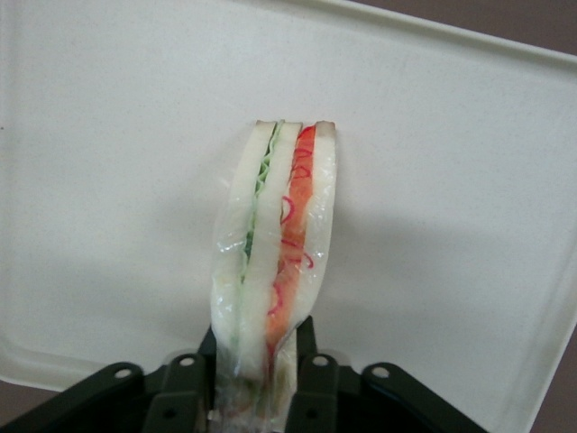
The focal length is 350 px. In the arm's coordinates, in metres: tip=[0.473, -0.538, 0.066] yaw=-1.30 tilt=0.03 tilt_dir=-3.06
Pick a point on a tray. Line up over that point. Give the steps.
Tray: pixel (450, 180)
Spot straight below the gripper: (265, 333)
Gap right in the image ≈ 0.110 m
Gap up in the image ≈ 0.065 m
Image right, in the arm's axes = (cos(yaw), sin(yaw)) = (cos(-1.30), sin(-1.30)) = (0.267, -0.964)
Image up, in the arm's axes = (-sin(yaw), cos(yaw)) = (0.964, 0.267)
Move = gap right · image right + gap up · image up = 0.110 · (0.267, -0.964) + 0.065 · (0.964, 0.267) = (0.092, -0.089) m
Goal = tip + move = (0.473, -0.538) + (0.092, -0.089) = (0.565, -0.627) m
Distance to move = √(0.092² + (-0.089)²) = 0.128 m
Lined up before moving (within 0.02 m)? 0.128 ≥ 0.02, so no
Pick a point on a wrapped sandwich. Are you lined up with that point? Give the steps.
Wrapped sandwich: pixel (275, 253)
Spot straight below the gripper: (265, 333)
Gap right in the image ≈ 0.006 m
Gap up in the image ≈ 0.042 m
Image right, in the arm's axes = (cos(yaw), sin(yaw)) = (cos(-1.30), sin(-1.30)) = (0.267, -0.964)
Image up, in the arm's axes = (-sin(yaw), cos(yaw)) = (0.964, 0.267)
Move = gap right · image right + gap up · image up = 0.006 · (0.267, -0.964) + 0.042 · (0.964, 0.267) = (0.042, 0.005) m
Goal = tip + move = (0.473, -0.538) + (0.042, 0.005) = (0.515, -0.533) m
Distance to move = √(0.042² + 0.005²) = 0.042 m
Lined up (within 0.02 m)? 0.042 ≥ 0.02, so no
